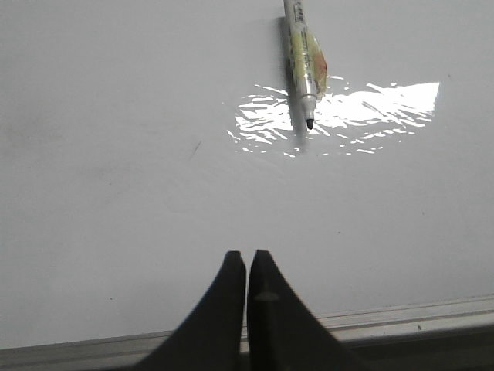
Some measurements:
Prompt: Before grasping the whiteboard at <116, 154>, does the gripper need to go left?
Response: yes

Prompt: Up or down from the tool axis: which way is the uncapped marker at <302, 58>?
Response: up

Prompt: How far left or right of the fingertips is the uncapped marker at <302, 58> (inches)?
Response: right: 1.8 inches

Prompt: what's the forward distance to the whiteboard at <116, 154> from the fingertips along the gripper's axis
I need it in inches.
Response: 6.8 inches

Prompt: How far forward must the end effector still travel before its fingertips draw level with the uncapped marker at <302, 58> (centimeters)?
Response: 20.3 centimeters

